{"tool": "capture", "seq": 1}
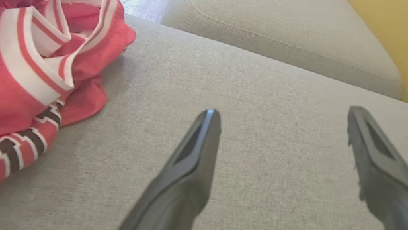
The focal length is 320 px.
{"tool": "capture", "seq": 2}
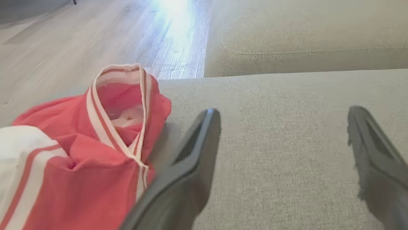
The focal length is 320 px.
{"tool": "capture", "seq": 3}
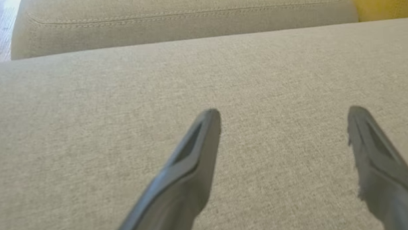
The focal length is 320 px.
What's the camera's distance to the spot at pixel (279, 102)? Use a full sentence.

The spot at pixel (279, 102) sits 8.7 inches from the camera.

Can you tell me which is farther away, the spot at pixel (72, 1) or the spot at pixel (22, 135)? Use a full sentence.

Between the spot at pixel (72, 1) and the spot at pixel (22, 135), the object deeper in the scene is the spot at pixel (72, 1).

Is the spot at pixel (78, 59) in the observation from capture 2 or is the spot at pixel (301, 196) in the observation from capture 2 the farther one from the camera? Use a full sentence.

Checking the spot at pixel (78, 59) in the observation from capture 2 against the spot at pixel (301, 196) in the observation from capture 2, the farther from the camera turns out to be the spot at pixel (78, 59) in the observation from capture 2.

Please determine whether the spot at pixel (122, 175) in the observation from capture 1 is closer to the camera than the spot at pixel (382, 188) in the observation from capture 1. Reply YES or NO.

NO

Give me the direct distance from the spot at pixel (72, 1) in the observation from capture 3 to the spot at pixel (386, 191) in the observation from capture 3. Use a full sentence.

The 3D distance between the spot at pixel (72, 1) in the observation from capture 3 and the spot at pixel (386, 191) in the observation from capture 3 comes to 19.1 inches.

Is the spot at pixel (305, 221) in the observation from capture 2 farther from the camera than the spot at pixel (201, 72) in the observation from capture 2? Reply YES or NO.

NO

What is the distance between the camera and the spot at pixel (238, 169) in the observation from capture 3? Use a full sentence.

Relative to the camera, the spot at pixel (238, 169) in the observation from capture 3 sits at a depth of 7.1 inches.

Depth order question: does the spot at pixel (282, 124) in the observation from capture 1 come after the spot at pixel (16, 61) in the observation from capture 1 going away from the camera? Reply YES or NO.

YES

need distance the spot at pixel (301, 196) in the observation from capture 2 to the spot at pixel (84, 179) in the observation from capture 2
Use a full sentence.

The 3D distance between the spot at pixel (301, 196) in the observation from capture 2 and the spot at pixel (84, 179) in the observation from capture 2 comes to 6.0 inches.

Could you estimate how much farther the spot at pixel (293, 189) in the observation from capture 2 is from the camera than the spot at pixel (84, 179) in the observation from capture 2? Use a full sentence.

Subtracting the depth of the spot at pixel (84, 179) in the observation from capture 2 from that of the spot at pixel (293, 189) in the observation from capture 2 gives 1.6 inches.

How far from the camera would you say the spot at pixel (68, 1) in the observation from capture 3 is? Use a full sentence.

The depth at the spot at pixel (68, 1) in the observation from capture 3 is 18.6 inches.

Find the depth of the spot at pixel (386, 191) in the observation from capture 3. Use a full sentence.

Judging by eye, the spot at pixel (386, 191) in the observation from capture 3 is 2.7 inches from the camera.

